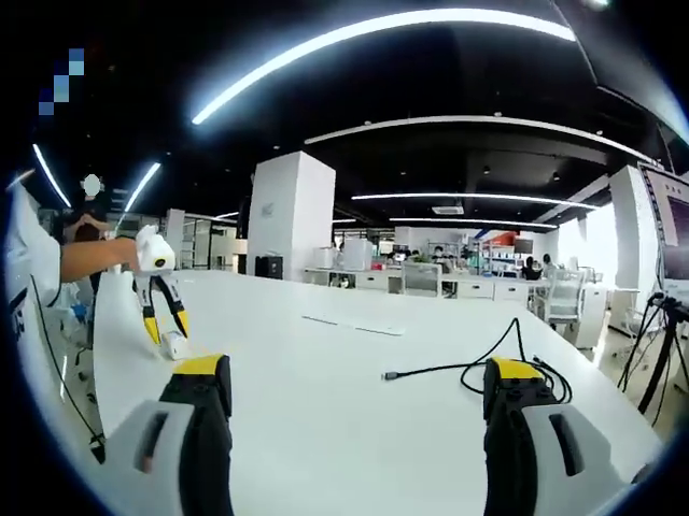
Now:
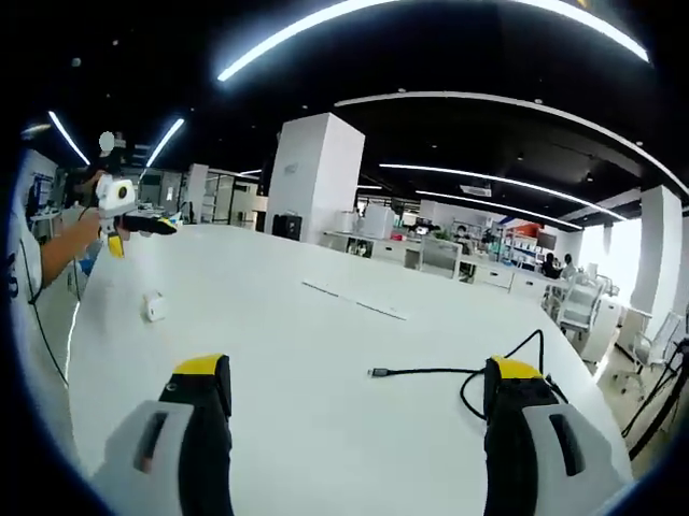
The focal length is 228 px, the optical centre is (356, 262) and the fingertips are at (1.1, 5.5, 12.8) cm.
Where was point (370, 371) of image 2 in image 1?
[383, 375]
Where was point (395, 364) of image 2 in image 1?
[402, 368]
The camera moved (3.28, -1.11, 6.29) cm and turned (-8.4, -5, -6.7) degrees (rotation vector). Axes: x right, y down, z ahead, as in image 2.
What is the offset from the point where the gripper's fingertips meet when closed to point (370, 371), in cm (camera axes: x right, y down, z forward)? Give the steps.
Same point in image 1: (383, 375)
Lens distortion: too large to triangulate
Estimated depth ~ 27.5 cm
Right of the camera ~ 1.9 cm
Down from the camera ~ 14.4 cm
Offset = (right, down, depth) - fingertips = (1.9, 14.4, 27.5) - (1.1, 5.5, 12.8) = (0.8, 8.9, 14.7) cm
Between the fingers? no
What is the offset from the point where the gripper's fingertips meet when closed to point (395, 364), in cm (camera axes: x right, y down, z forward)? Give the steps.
Same point in image 1: (402, 368)
Lens distortion: too large to triangulate
Estimated depth ~ 29.8 cm
Right of the camera ~ 5.5 cm
Down from the camera ~ 14.7 cm
Offset = (right, down, depth) - fingertips = (5.5, 14.7, 29.8) - (1.1, 5.5, 12.8) = (4.4, 9.2, 17.0) cm
Between the fingers? no
